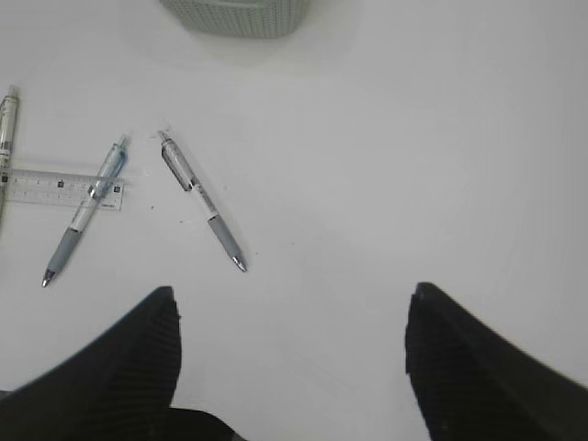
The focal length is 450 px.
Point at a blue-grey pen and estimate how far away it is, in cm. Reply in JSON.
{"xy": [115, 160], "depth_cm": 40.9}
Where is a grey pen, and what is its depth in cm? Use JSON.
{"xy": [172, 155], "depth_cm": 40.7}
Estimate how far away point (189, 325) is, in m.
0.396
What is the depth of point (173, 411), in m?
0.390
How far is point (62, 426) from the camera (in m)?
0.063
